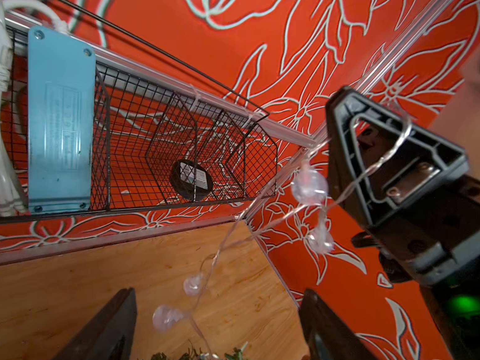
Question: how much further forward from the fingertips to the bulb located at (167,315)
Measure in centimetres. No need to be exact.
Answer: 22 cm

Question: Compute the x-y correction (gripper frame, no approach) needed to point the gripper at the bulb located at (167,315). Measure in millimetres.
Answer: left: 114 mm, down: 366 mm

